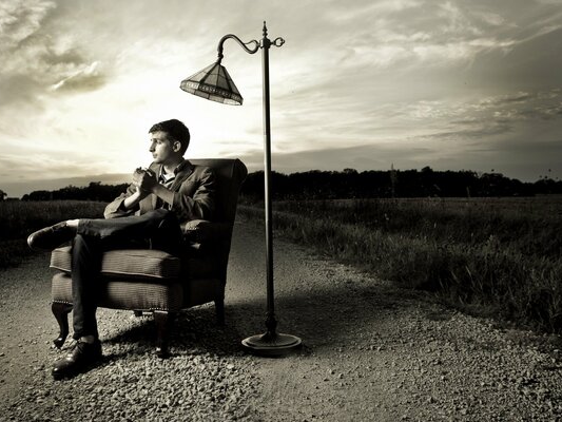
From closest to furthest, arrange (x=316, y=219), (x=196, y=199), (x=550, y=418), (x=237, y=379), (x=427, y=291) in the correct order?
(x=550, y=418) → (x=237, y=379) → (x=196, y=199) → (x=427, y=291) → (x=316, y=219)

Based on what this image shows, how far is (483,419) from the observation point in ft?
8.90

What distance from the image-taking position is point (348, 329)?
4.17 m

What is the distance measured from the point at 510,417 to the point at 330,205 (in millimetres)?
9227

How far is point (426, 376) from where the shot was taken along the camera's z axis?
324cm

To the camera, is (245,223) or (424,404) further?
(245,223)

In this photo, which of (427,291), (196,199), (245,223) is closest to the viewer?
(196,199)

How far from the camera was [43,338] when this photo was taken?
13.8 ft

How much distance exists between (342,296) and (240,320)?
1156 millimetres

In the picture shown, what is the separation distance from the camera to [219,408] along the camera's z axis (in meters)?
2.86

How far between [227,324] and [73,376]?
134 cm

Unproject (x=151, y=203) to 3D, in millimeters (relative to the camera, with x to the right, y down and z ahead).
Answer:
(-1100, -67, 4488)

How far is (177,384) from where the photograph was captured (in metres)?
3.17

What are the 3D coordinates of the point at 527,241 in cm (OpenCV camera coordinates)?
(341, 41, 737)

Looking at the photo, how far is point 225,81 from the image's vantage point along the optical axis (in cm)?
390

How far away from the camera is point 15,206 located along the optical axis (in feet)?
43.5

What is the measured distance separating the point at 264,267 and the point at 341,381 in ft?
12.2

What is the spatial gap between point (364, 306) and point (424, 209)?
5.96 m

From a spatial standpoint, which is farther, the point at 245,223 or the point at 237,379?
the point at 245,223

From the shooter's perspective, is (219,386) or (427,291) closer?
(219,386)

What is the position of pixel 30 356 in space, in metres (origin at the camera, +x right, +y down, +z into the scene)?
(-1.82, 1.05, 3.83)

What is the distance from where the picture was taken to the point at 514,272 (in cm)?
523

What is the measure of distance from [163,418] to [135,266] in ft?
3.98
